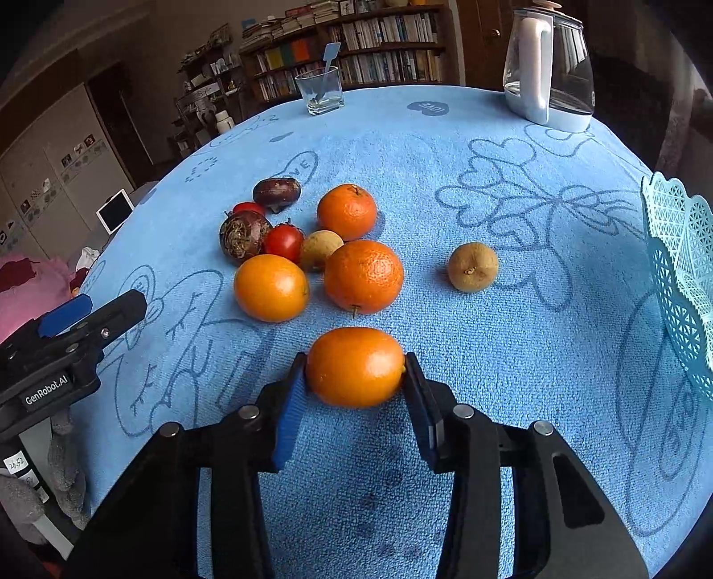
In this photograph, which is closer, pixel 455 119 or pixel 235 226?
pixel 235 226

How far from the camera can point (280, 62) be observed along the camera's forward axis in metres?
1.51

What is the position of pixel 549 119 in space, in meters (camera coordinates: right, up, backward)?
(0.267, 0.235, -0.244)

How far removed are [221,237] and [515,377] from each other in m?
0.20

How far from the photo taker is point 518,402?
99mm

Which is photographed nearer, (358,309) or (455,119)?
(358,309)

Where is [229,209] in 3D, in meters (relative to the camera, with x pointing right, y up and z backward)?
(-0.122, 0.081, -0.242)

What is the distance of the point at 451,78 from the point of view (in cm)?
119.1

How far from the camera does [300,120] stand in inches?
14.58

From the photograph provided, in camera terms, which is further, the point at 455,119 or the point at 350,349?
the point at 455,119

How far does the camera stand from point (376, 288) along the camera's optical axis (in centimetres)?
12.3

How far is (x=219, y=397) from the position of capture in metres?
0.13

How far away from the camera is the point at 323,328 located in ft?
0.47

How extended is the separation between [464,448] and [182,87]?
3.62m

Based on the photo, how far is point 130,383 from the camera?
0.14 m

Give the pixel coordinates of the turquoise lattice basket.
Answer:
[682,267]

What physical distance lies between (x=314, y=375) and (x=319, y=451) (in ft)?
0.12

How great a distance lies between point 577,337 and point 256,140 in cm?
43.9
